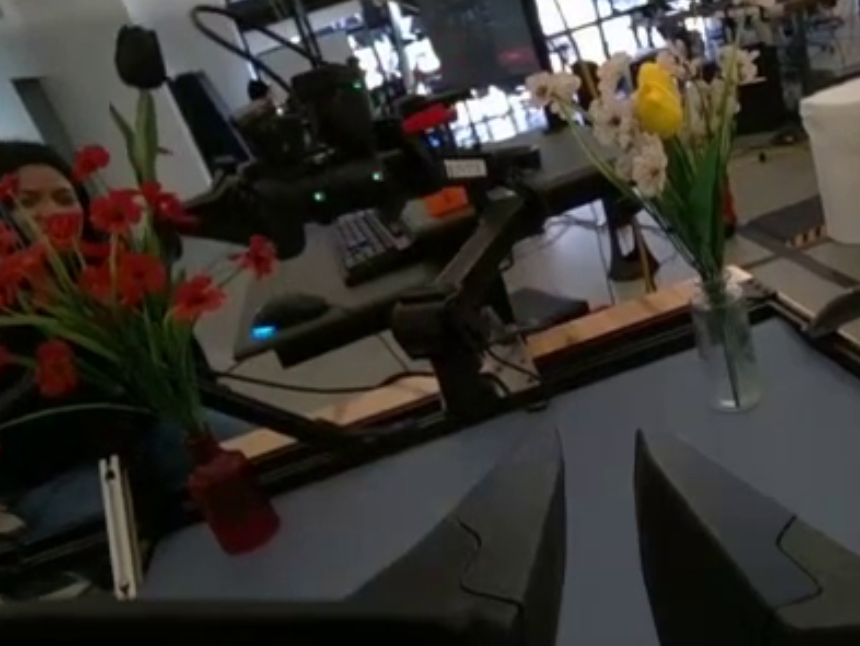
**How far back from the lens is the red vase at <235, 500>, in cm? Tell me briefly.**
The distance from the camera to the red vase at <235, 500> is 69.0 cm.

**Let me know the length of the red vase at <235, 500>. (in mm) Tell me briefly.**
The actual length of the red vase at <235, 500> is close to 125 mm.

